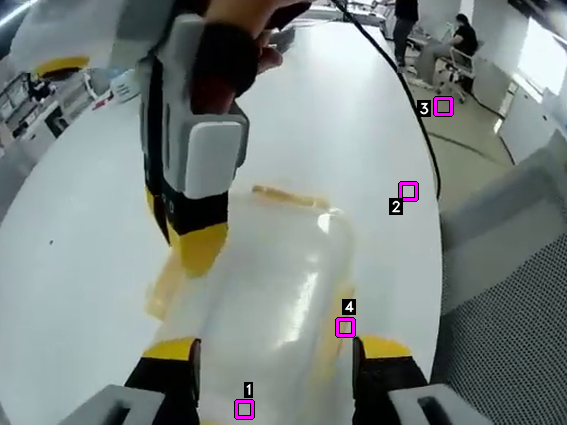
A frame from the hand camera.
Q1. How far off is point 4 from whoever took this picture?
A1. Its depth is about 186 mm.

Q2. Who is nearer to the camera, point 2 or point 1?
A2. Should be point 1.

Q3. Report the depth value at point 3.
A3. I'd say 1977 mm.

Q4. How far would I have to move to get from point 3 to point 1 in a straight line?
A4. That's roughly 2967 mm.

